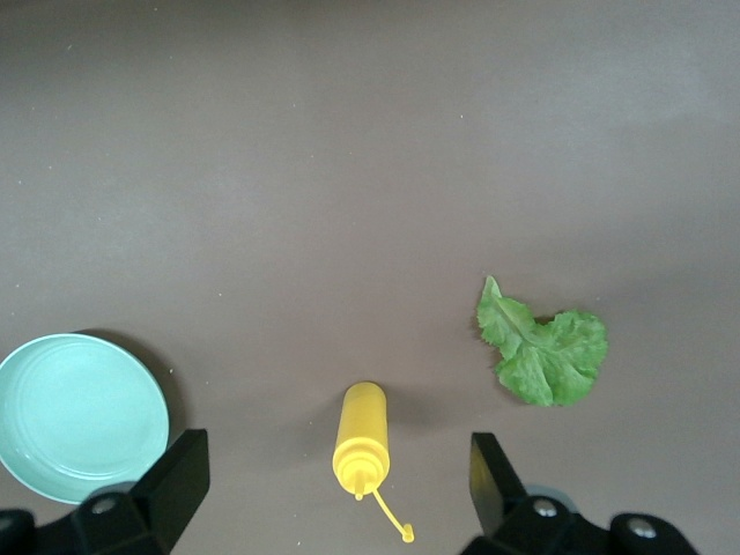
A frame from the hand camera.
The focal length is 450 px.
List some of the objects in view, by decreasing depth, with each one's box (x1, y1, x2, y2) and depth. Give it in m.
1. turquoise plate: [0, 334, 169, 503], 0.506 m
2. green lettuce leaf: [478, 276, 608, 406], 0.488 m
3. yellow squeeze bottle: [333, 382, 414, 542], 0.359 m

